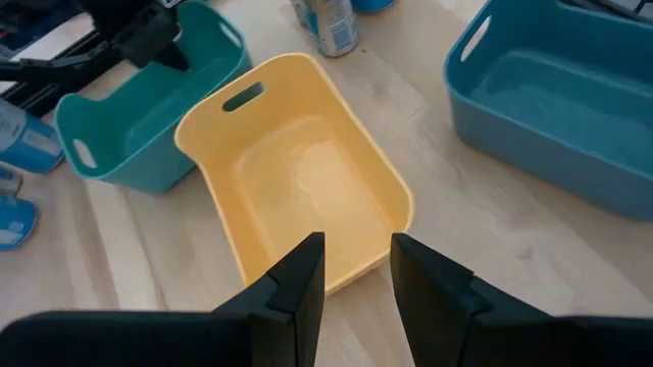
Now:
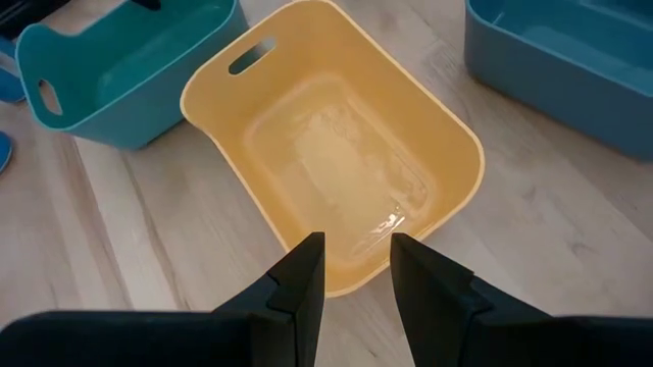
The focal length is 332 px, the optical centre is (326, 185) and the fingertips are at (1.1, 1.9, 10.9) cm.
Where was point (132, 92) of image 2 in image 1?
[153, 141]
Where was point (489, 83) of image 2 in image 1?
[479, 146]
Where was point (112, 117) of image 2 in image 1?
[138, 165]
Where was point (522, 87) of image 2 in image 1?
[510, 152]
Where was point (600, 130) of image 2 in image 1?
[591, 194]
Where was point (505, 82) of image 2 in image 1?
[493, 146]
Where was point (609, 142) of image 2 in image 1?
[602, 204]
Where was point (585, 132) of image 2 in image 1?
[577, 193]
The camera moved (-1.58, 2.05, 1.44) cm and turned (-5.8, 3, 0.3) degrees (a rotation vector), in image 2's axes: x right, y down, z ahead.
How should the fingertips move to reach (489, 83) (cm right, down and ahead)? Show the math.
Match in image 1: (479, 146)
Lens distortion: small
With the camera's turn undone = (479, 146) rotated by (5.8, -3, -0.3) degrees = (461, 112)
Disparity in y = 112 − 83 = 29 px
Pixels from centre = 112 − 185 = -73 px
Depth = (focal length × move down − pixels from centre × move ahead) / disparity = (332 × 2.05 − (-73) × 1.44) / 29 = (680.6 − (-105.12)) / 29 = 785.72 / 29 = 27.1 cm
Right of the camera ≈ 13.4 cm
Down from the camera ≈ -8.5 cm
Offset = (right, down, depth) − fingertips = (13.4, -8.5, 27.1) − (1.1, 1.9, 10.9) = (12.3, -10.4, 16.2) cm
Is that point where the fingertips would close? no
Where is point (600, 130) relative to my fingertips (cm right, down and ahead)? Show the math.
Match in image 1: (591, 194)
Lens distortion: small
With the camera's turn undone = (591, 194) rotated by (5.8, -3, -0.3) degrees = (564, 159)
Disparity in x = 564 − 600 = -36 px
Pixels from centre = 564 − 326 = 238 px
Depth = (focal length × move right − pixels from centre × move ahead) / disparity = (332 × (-1.58) − 238 × 1.44) / (-36) = (-524.56 − 342.72) / (-36) = -867.28 / (-36) = 24.1 cm
Right of the camera ≈ 20.2 cm
Down from the camera ≈ -4.0 cm
Offset = (right, down, depth) − fingertips = (20.2, -4.0, 24.1) − (1.1, 1.9, 10.9) = (19.1, -5.9, 13.2) cm
Is that point where the fingertips would close? no
